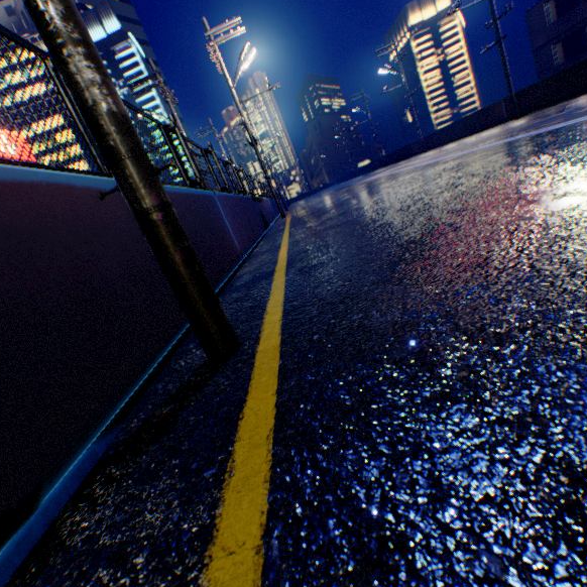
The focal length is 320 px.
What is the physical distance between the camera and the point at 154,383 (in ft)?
6.22

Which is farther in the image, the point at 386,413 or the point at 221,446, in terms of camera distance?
the point at 221,446

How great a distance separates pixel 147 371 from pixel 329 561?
1588mm

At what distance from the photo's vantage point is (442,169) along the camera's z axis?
7261 millimetres

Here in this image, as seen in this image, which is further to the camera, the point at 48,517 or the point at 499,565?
the point at 48,517

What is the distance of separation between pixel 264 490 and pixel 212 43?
1829 centimetres

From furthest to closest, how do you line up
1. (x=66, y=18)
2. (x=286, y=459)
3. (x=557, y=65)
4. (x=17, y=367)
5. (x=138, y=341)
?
1. (x=557, y=65)
2. (x=138, y=341)
3. (x=66, y=18)
4. (x=17, y=367)
5. (x=286, y=459)

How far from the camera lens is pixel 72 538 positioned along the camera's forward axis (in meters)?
0.99

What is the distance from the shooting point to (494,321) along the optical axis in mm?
1156

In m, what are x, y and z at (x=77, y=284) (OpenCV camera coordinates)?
(-1.18, -0.05, 1.76)

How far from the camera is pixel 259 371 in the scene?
152 cm

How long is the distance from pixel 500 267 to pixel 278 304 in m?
1.42

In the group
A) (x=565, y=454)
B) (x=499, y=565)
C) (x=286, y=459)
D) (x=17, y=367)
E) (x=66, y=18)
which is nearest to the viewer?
(x=499, y=565)

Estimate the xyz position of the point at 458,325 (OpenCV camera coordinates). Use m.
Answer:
(0.62, 0.12, 1.22)

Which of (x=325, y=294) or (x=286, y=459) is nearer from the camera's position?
(x=286, y=459)

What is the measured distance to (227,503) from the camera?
0.88 meters

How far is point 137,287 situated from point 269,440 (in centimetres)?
173

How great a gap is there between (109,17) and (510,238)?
3984 inches

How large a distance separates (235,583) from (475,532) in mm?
481

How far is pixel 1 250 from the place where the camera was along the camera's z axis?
140 cm

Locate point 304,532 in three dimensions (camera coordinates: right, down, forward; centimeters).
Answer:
(2, 52, 72)

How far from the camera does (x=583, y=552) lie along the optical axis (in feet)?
1.69

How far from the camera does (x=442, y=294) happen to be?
4.97ft
